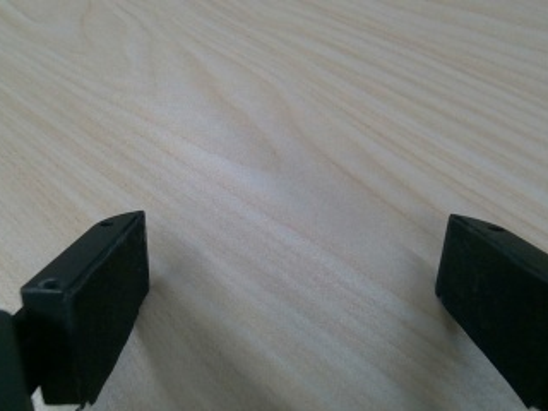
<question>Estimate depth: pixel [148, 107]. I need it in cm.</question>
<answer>Roughly 13.4cm.</answer>
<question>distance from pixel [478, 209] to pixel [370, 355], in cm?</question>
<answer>Around 5.9cm, point to point.</answer>
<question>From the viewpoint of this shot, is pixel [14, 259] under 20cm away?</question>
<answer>yes</answer>
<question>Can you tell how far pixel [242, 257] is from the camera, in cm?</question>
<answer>About 10.8cm from the camera.</answer>
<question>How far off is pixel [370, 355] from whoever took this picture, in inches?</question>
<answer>Close to 3.8in.</answer>
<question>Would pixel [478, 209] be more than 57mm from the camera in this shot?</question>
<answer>yes</answer>
